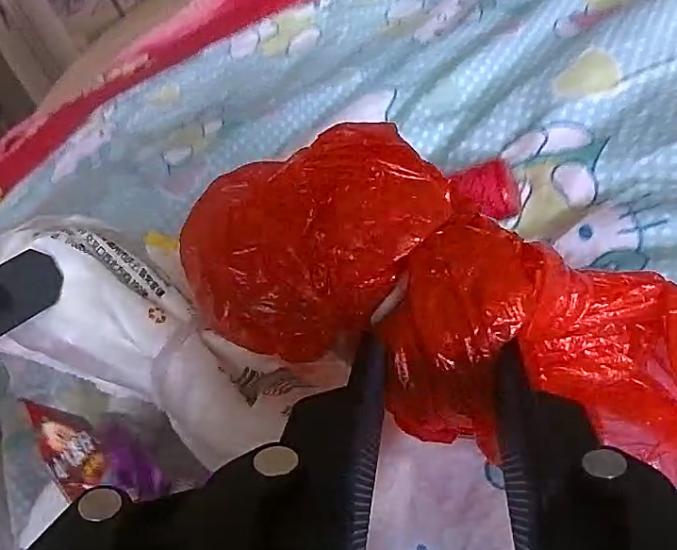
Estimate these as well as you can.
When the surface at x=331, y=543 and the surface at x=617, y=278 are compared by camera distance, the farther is the surface at x=617, y=278.
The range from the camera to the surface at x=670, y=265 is 19 cm.
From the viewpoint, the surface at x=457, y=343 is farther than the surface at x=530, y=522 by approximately 4 cm.
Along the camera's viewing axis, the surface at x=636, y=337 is 11 cm out.
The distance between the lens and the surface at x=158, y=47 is 80 cm.
